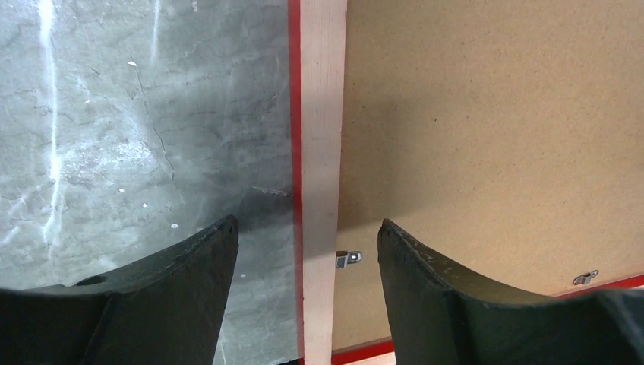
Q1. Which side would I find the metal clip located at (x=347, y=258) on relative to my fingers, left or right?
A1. right

